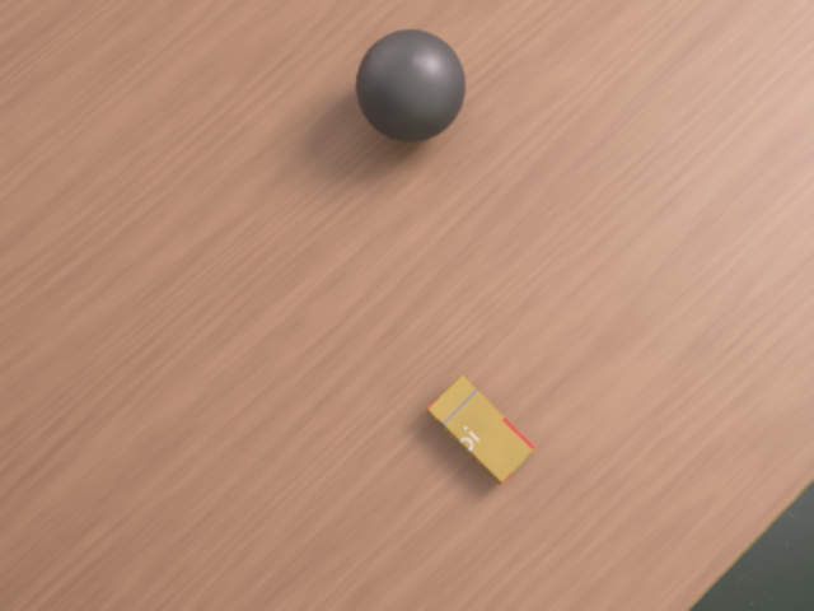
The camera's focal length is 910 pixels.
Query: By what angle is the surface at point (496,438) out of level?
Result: approx. 0°
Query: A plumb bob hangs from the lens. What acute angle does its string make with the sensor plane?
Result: approx. 76°
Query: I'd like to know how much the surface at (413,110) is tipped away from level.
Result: approx. 51°
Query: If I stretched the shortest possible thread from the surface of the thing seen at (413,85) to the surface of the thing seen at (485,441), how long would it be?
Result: approx. 14.4 cm
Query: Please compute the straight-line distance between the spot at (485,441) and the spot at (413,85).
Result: approx. 20.7 cm
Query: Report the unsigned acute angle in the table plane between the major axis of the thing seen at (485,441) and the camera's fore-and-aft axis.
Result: approx. 41°
